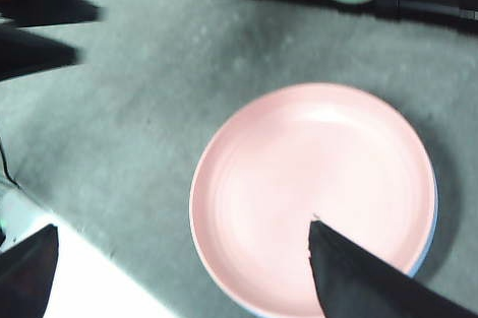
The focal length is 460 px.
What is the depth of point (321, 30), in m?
0.488
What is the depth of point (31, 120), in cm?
68.5
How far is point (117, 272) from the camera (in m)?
0.475
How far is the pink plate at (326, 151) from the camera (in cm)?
37.5
